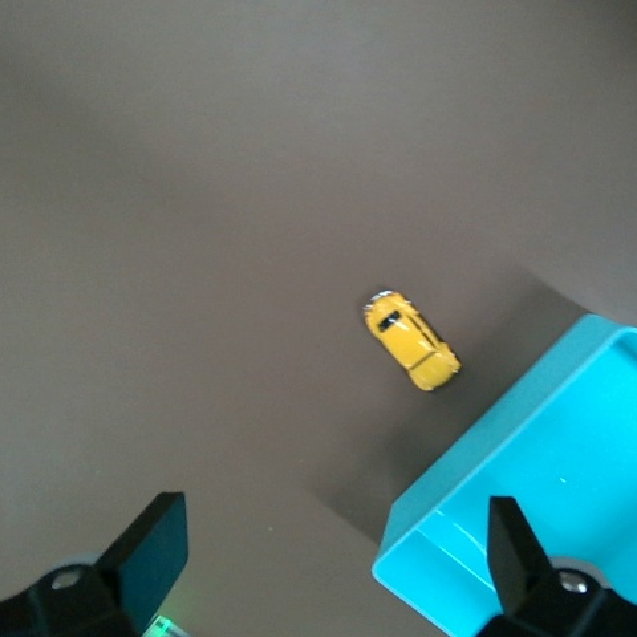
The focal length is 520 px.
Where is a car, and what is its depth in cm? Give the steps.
Pixel: (397, 325)
Edge pixels: (373, 296), (445, 381)
Apparent size = √((445 − 373)² + (381 − 296)²) = 111 px
True size ≈ 10.8 cm
Depth = focal length × true size / apparent size = 520 × 10.8 / 111 = 50.6 cm
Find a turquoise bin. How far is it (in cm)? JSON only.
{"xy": [636, 478], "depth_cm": 52.8}
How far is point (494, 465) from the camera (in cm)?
54.0
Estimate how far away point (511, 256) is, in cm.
49.3
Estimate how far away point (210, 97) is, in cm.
48.3
